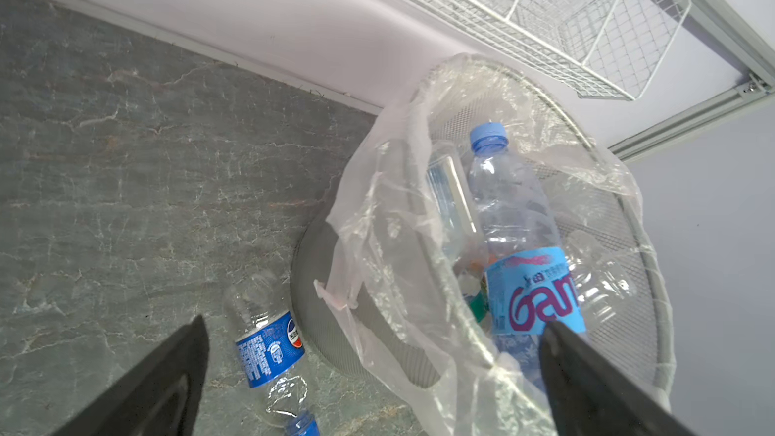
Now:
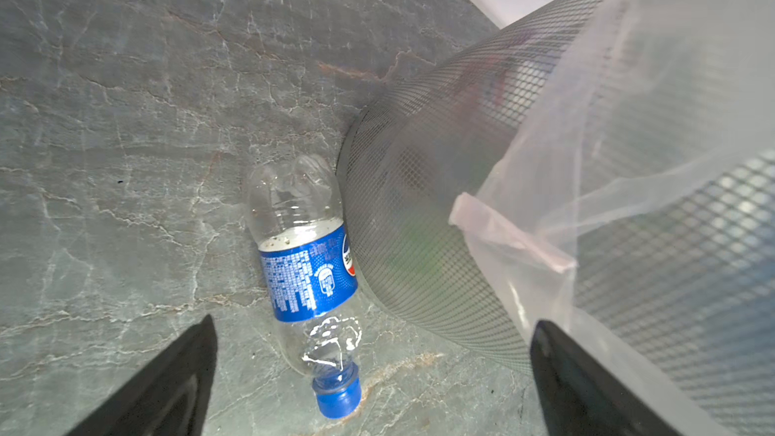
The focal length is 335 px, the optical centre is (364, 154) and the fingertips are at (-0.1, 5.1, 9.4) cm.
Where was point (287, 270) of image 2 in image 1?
[250, 351]
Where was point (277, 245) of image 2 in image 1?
[242, 336]
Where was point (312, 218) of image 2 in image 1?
[263, 313]
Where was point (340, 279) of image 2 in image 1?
[287, 350]
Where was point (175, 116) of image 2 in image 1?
[177, 266]
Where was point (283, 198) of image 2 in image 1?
[243, 304]
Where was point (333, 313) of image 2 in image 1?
[284, 374]
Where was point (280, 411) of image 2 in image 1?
out of view
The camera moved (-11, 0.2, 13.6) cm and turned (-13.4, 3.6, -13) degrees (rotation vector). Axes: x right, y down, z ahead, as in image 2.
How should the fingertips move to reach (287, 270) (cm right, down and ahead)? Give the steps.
Match in image 1: (250, 351)
Lens distortion: small
With the camera's turn undone = (250, 351) rotated by (13.4, -3.6, 13) degrees = (207, 231)
Parallax in x = 207 - 287 = -80 px
Pixels from centre = 207 - 364 = -157 px
Depth = (focal length · move right - pixels from centre · move ahead) / parallax = (335 · (-11) - (-157) · 13.6) / (-80) = (-3685 - (-2135.2)) / (-80) = -1549.8 / (-80) = 19.4 cm
Right of the camera ≈ -4.5 cm
Down from the camera ≈ 6.4 cm
From the fingertips = (right, down, depth) - fingertips = (-4.5, 6.4, 19.4) - (-0.1, 5.1, 9.4) = (-4.4, 1.3, 10.0) cm
Would closing now pinch that exact spot? no
